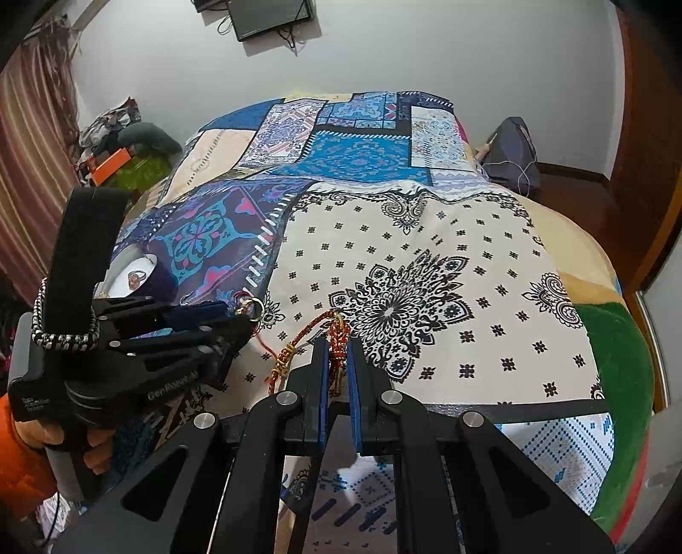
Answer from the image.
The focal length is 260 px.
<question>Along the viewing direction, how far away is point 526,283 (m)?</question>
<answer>It's roughly 0.119 m from the lens.</answer>
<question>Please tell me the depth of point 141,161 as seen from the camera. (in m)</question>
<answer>It's about 1.231 m away.</answer>
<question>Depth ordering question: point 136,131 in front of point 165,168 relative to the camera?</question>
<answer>Yep.</answer>
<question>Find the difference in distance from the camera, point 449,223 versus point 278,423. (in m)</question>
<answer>It's 0.110 m deeper.</answer>
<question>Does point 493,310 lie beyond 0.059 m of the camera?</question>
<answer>Yep.</answer>
